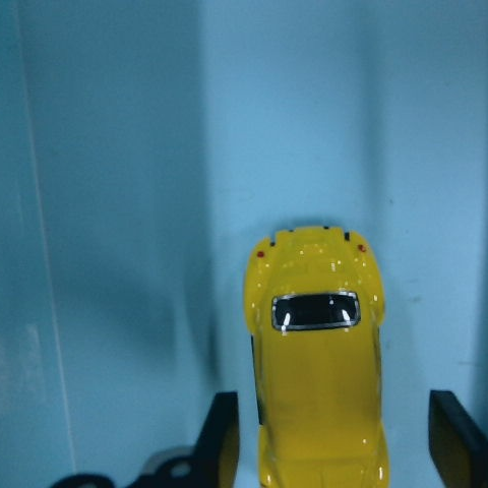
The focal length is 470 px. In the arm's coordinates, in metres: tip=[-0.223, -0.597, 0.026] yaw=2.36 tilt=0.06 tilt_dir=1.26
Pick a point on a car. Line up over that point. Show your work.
Car: at (312, 285)
Going straight down, the gripper lands at: (333, 417)
Gap right in the picture ≈ -0.007 m
Gap up in the picture ≈ 0.048 m
Picture right, in the arm's axes = (cos(yaw), sin(yaw)) = (cos(2.36), sin(2.36)) = (-0.710, 0.704)
Picture up, in the arm's axes = (-sin(yaw), cos(yaw)) = (-0.704, -0.710)
Move = gap right × picture right + gap up × picture up = -0.007 × (-0.710, 0.704) + 0.048 × (-0.704, -0.710) = (-0.029, -0.039) m
Target = tip + move = (-0.223, -0.597) + (-0.029, -0.039) = (-0.252, -0.636) m
Distance to move = √((-0.029)² + (-0.039)²) = 0.049 m
Already lined up (within 0.02 m)? 0.049 ≥ 0.02, so no
